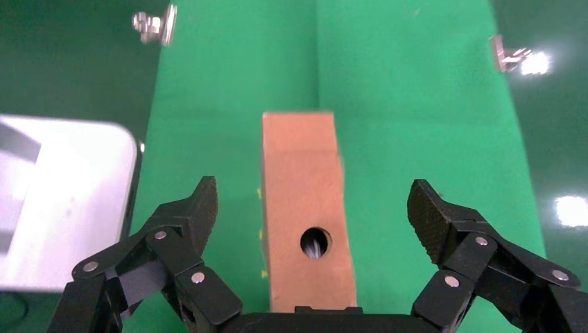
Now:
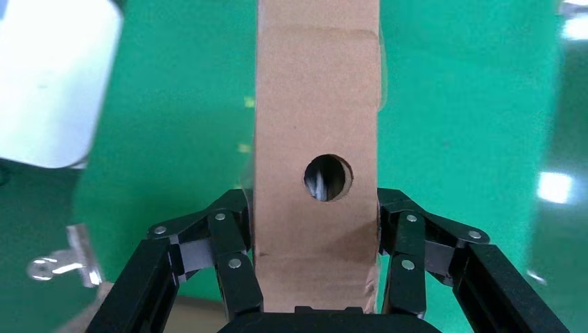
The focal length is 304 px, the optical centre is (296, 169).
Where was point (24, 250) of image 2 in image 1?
out of view
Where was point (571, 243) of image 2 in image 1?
out of view
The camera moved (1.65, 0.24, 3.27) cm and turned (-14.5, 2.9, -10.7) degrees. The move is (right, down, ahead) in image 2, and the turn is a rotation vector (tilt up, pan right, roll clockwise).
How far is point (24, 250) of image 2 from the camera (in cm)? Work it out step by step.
Match in image 1: out of view, so can't triangulate
Depth ~ 38.7 cm
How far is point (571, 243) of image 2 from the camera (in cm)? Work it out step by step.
Match in image 1: out of view, so can't triangulate
Depth ~ 41.8 cm
